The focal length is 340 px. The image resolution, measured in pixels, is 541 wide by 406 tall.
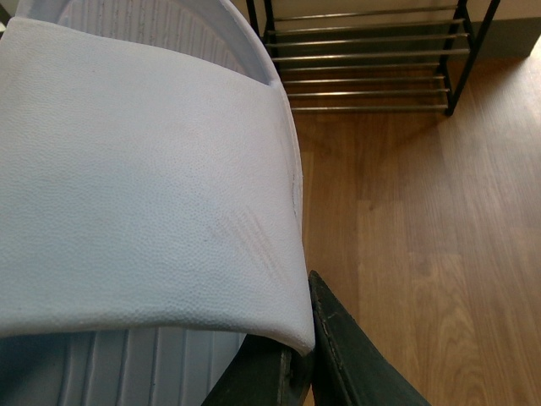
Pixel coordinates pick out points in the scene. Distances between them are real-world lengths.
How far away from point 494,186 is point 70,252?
0.73 metres

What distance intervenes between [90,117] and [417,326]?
21.73 inches

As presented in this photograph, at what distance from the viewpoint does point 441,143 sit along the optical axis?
2.265 ft

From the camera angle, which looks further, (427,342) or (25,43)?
(427,342)

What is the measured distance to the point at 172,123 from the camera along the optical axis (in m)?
0.07

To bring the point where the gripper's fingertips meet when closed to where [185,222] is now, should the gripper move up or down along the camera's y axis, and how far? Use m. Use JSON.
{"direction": "up", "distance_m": 0.020}

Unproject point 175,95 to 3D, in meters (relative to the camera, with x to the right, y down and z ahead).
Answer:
(-0.022, -0.026, 0.077)

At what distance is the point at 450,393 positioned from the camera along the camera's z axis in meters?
0.46

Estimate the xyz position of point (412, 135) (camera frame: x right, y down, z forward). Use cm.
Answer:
(29.9, -15.0, 71.0)

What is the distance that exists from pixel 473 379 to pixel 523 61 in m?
0.73

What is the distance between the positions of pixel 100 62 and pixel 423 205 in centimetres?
63.1

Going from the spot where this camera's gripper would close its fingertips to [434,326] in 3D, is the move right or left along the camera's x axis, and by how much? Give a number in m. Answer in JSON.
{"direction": "right", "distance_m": 0.242}

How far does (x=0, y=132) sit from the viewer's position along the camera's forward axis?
2.52 inches

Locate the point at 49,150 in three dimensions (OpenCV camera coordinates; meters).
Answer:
(-0.042, -0.011, 0.063)

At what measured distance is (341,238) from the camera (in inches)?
23.88

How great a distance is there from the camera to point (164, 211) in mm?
61

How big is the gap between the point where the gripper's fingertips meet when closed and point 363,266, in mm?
502

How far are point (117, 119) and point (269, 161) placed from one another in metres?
0.03

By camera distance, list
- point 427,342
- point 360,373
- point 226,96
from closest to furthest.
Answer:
point 360,373
point 226,96
point 427,342

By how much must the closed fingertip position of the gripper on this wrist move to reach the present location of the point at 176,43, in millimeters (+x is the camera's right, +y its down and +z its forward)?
(-40, -78, 13)

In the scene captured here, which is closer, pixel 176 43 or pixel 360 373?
pixel 360 373

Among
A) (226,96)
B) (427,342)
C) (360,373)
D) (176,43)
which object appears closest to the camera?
(360,373)

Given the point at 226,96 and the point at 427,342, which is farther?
the point at 427,342

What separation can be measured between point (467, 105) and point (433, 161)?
185mm

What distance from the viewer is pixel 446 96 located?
0.76m

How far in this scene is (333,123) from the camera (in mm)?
751

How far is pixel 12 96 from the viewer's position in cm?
7.0
